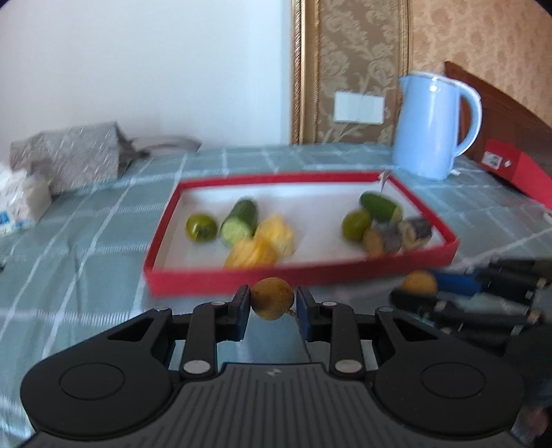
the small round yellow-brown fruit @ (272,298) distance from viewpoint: 0.14 metres.
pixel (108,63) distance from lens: 0.52 metres.
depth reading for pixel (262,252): 0.22 metres.
